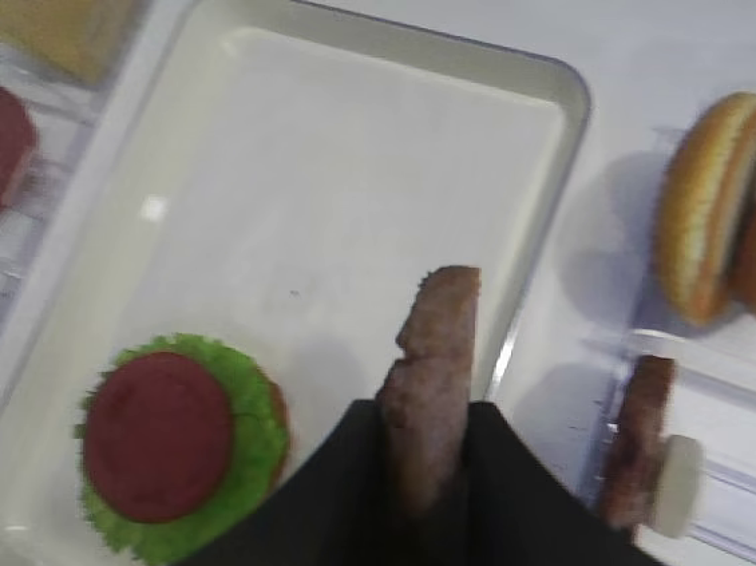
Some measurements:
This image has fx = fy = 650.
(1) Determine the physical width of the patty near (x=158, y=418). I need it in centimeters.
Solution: 7.6 centimeters
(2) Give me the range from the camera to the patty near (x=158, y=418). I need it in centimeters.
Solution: 32.9 centimeters
